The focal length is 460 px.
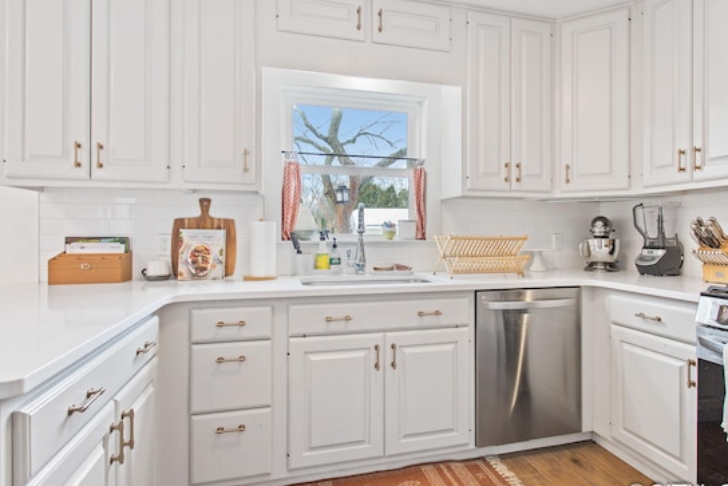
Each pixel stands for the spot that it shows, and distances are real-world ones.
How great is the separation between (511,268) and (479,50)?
4.06ft

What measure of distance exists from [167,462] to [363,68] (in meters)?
1.99

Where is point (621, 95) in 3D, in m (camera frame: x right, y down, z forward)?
(1.42, -0.81, 2.45)

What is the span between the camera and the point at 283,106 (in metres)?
2.65

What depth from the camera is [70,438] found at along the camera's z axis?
107 cm

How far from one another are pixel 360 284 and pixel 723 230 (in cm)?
186

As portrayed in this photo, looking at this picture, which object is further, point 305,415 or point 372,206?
point 372,206

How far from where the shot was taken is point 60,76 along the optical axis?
81.0 inches

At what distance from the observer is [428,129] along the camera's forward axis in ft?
9.19

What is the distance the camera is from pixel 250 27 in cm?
223

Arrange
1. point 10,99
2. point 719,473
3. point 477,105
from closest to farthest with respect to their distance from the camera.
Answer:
point 719,473 → point 10,99 → point 477,105

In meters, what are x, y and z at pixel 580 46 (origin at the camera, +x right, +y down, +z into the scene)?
(1.25, -1.13, 2.56)

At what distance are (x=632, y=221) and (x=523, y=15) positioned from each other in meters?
1.42

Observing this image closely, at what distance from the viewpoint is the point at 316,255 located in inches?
102

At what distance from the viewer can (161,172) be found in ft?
7.13

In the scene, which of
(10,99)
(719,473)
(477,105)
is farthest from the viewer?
(477,105)

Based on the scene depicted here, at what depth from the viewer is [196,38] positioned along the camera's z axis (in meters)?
2.18

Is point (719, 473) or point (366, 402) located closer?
point (719, 473)

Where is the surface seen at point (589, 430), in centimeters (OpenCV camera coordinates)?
(117, 97, 236)

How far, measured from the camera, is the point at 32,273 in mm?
2313

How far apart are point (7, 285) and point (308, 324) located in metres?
1.39

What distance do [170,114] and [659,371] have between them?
96.9 inches

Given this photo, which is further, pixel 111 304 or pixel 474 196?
pixel 474 196
